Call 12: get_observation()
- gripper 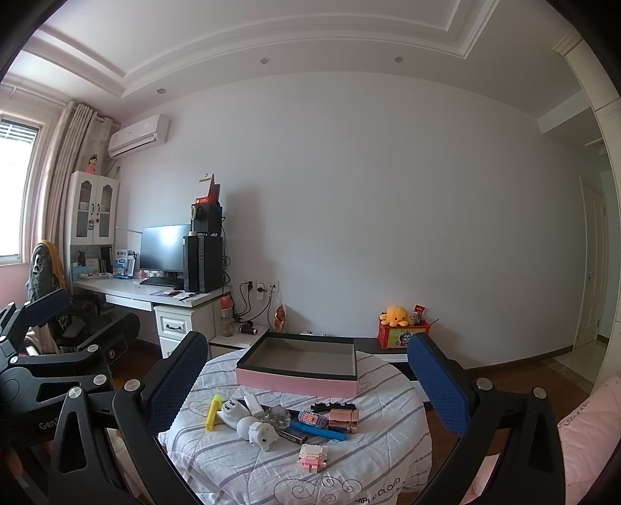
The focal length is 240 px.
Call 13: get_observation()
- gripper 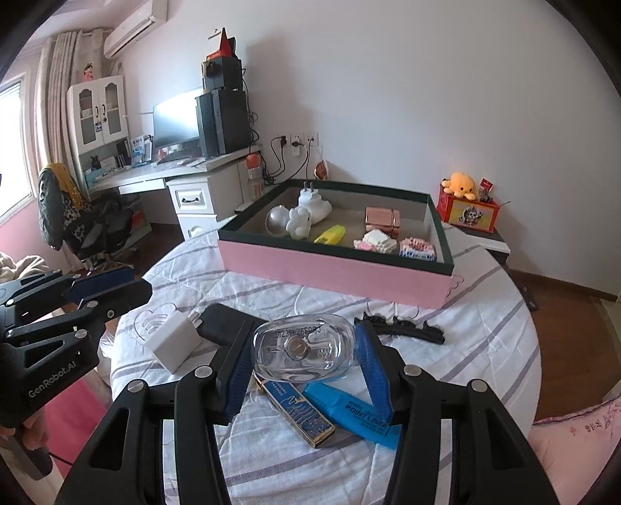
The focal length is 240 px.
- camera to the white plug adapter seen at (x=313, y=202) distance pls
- 1.2 feet
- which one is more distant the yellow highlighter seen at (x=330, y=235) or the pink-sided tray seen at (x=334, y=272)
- the yellow highlighter
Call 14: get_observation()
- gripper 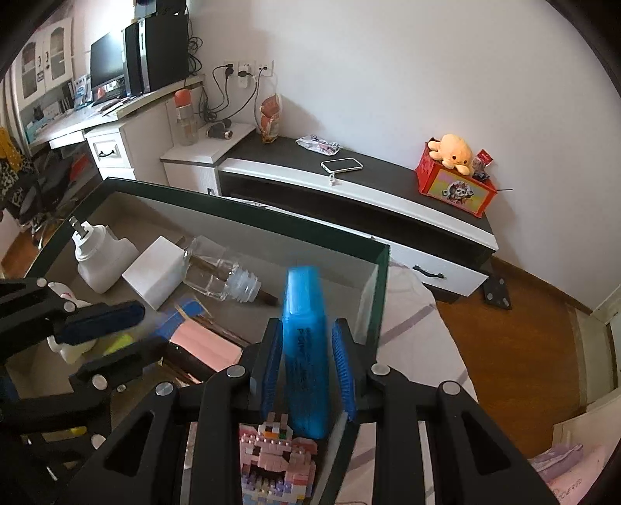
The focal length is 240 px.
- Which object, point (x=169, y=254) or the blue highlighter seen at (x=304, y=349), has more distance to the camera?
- point (x=169, y=254)
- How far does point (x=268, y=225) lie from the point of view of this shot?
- 0.5 feet
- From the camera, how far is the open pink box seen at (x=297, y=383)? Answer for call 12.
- 1.6 feet
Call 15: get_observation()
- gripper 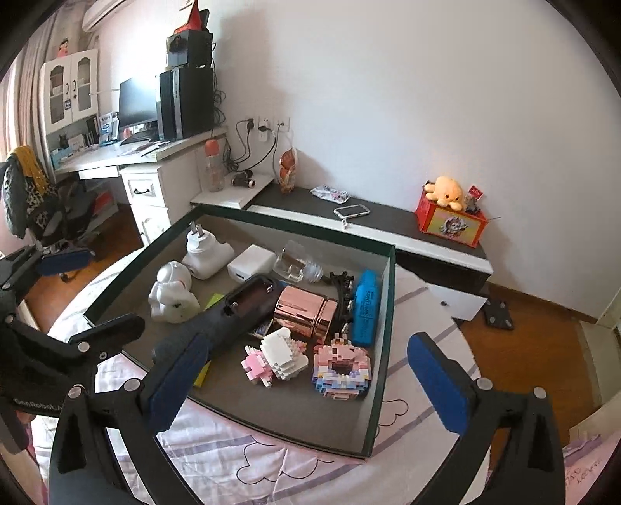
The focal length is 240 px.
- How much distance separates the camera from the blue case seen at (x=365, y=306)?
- 0.8 feet
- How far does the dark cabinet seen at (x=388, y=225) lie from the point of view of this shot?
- 3.3 feet
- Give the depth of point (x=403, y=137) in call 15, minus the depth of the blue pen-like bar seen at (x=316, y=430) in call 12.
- 2.0 feet
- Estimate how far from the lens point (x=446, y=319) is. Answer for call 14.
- 3.2 feet
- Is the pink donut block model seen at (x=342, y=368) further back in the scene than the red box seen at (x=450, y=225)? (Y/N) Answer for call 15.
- N
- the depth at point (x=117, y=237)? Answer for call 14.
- 0.6 feet
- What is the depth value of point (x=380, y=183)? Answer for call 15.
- 3.6 feet
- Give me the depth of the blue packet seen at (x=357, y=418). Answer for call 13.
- 0.5 feet
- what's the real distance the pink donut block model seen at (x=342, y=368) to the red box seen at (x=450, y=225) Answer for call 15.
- 3.3 feet
